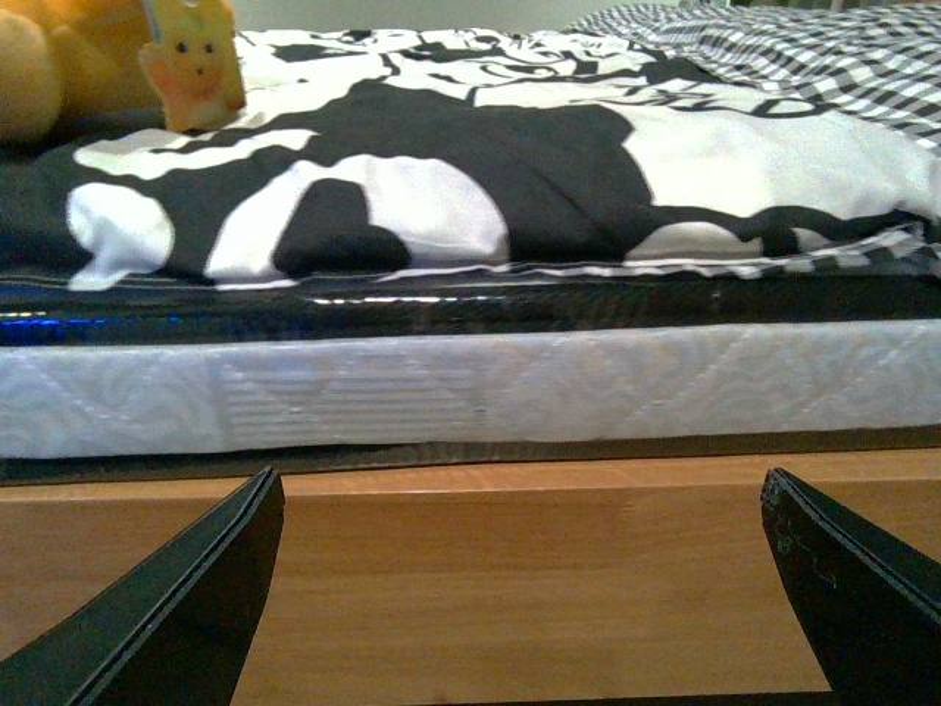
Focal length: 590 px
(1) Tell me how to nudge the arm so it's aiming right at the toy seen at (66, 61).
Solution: Left by 0.21 meters, up by 0.05 meters.
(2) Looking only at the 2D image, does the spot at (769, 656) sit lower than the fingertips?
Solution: Yes.
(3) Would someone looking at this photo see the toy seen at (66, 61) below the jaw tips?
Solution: No.
